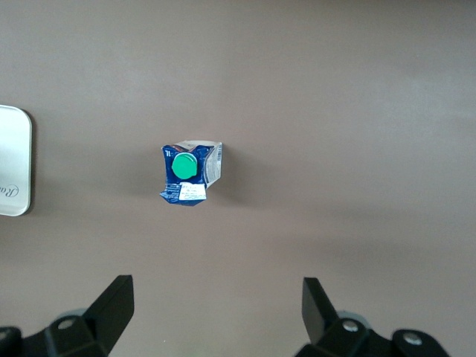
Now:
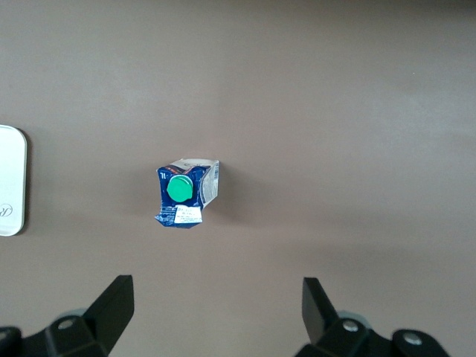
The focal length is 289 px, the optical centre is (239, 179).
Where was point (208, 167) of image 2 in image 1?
[212, 147]
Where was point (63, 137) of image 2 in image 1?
[67, 118]
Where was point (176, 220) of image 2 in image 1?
[181, 197]
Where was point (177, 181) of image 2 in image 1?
[182, 158]
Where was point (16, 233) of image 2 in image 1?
[22, 214]
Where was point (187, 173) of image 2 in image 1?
[191, 151]
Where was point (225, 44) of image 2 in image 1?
[229, 24]
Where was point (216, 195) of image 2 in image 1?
[218, 176]
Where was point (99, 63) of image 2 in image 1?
[102, 44]
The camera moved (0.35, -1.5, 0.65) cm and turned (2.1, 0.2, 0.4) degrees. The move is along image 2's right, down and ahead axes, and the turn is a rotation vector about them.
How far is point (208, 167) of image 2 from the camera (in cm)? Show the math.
Match in image 1: (212, 147)
Lens distortion: small
With the camera's turn undone = (212, 147) rotated by (-2.1, -0.2, -0.4) degrees = (211, 158)
Shift in y = 158 − 167 = -9 px, too small to triangulate
Estimated depth ≈ 43.3 cm
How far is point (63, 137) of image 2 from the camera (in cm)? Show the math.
Match in image 1: (67, 118)
Lens distortion: small
With the camera's turn undone = (67, 118) rotated by (-2.1, -0.2, -0.4) degrees = (66, 130)
Shift in y = 130 − 137 = -7 px, too small to triangulate
Estimated depth ≈ 55.5 cm
